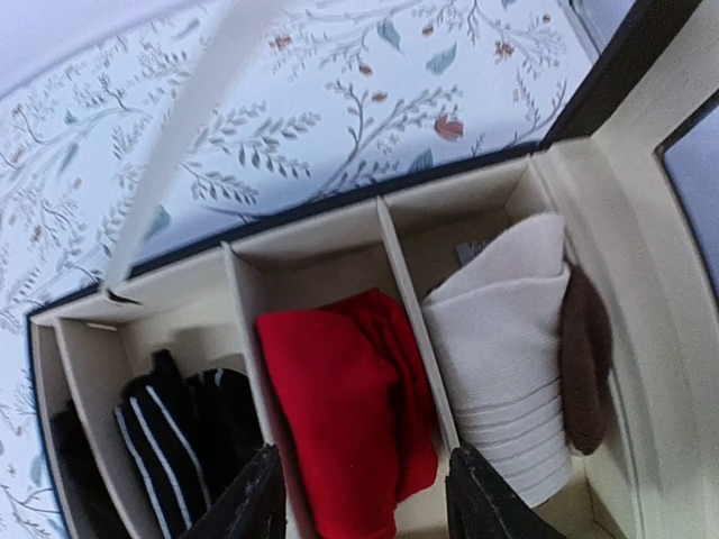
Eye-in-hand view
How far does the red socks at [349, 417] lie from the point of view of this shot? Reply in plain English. About 0.111m.
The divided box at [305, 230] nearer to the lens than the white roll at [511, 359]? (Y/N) N.
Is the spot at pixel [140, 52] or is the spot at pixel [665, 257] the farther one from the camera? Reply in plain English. That's the spot at pixel [140, 52].
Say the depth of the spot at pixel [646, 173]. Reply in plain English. Approximately 0.104m.
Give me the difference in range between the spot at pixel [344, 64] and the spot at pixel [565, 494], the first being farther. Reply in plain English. Around 0.074m, I think.
